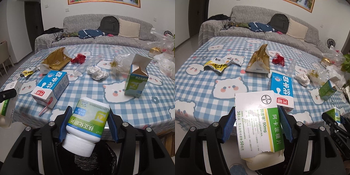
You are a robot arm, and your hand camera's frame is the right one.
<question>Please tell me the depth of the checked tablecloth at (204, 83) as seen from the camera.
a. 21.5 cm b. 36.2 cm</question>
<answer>a. 21.5 cm</answer>
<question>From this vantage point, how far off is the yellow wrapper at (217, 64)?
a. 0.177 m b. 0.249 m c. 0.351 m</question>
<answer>b. 0.249 m</answer>
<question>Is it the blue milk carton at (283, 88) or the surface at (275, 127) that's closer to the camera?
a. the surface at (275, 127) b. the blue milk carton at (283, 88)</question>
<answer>a. the surface at (275, 127)</answer>
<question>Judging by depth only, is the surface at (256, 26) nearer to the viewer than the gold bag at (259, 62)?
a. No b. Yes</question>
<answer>a. No</answer>
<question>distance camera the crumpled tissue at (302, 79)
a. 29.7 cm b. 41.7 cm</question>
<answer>a. 29.7 cm</answer>
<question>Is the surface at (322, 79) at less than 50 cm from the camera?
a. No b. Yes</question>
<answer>b. Yes</answer>
